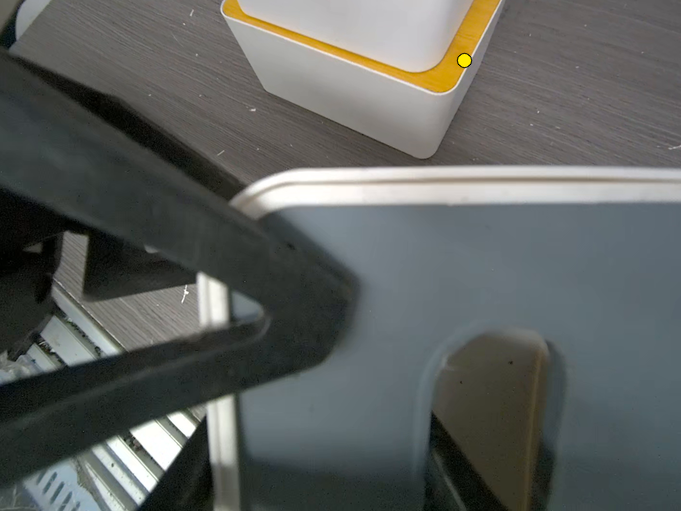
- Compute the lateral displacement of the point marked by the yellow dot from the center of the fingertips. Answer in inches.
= 3.4 right
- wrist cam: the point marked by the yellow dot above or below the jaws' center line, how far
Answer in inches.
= 3.3 up
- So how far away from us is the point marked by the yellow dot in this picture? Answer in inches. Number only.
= 8.4
